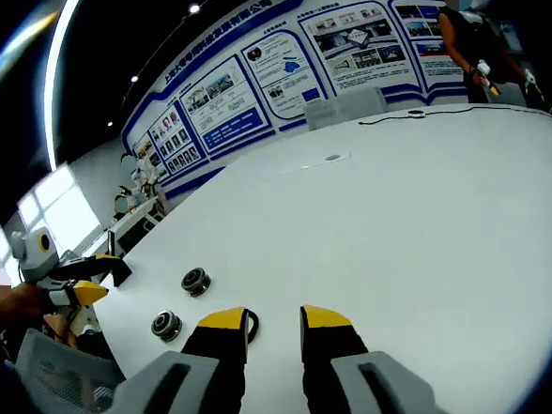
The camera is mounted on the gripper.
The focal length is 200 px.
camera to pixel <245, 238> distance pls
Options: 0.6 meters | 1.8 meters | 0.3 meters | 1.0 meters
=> 0.3 meters
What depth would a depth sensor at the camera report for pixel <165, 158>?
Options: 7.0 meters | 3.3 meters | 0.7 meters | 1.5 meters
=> 3.3 meters
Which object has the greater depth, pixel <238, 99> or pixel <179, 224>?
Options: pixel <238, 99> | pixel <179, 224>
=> pixel <238, 99>
